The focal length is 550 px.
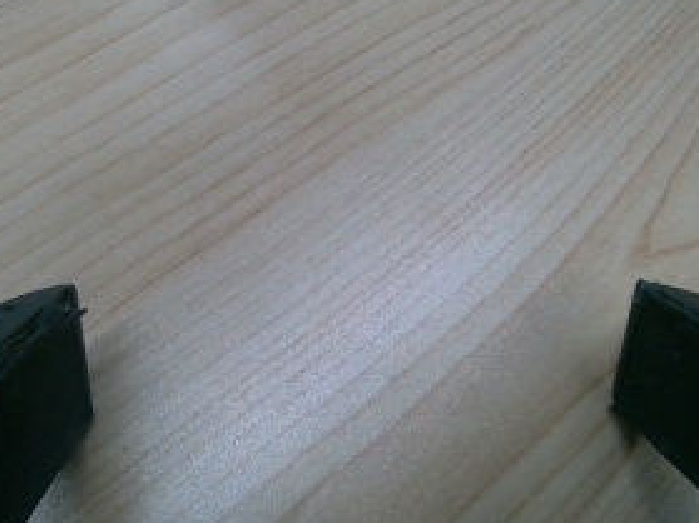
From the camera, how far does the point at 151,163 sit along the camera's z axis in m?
0.12

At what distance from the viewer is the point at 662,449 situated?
8.5cm

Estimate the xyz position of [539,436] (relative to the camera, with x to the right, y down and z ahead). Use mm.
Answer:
(32, 30, 96)

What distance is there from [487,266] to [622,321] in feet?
0.09

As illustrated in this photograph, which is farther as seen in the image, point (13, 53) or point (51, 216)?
point (13, 53)

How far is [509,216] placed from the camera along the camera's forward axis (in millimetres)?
117

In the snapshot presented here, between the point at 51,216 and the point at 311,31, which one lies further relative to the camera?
the point at 311,31

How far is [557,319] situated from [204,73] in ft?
0.32

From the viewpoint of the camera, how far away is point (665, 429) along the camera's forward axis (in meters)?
0.08

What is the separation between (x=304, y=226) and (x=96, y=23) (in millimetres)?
82

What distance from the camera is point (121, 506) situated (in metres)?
0.09

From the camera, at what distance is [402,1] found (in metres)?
0.15

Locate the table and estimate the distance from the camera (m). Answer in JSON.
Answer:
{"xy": [364, 223], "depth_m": 0.113}

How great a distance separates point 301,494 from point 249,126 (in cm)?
7.9

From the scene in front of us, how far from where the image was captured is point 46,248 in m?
0.10

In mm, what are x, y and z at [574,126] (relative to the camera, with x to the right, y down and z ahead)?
(51, -31, 130)

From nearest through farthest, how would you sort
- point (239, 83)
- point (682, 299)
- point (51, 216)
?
point (682, 299), point (51, 216), point (239, 83)

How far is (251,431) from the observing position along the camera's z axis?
0.302ft
